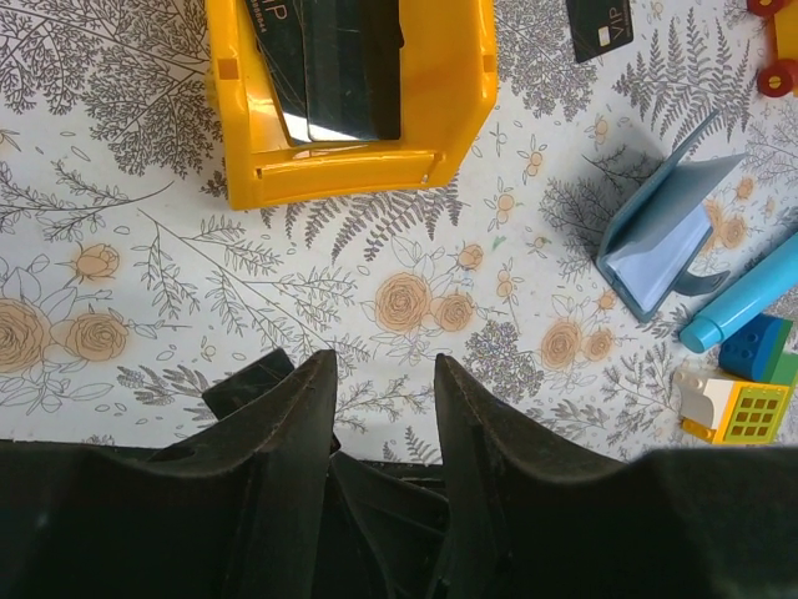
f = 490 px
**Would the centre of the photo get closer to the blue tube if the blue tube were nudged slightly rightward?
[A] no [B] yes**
A

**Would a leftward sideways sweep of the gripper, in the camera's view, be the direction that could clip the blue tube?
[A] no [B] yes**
A

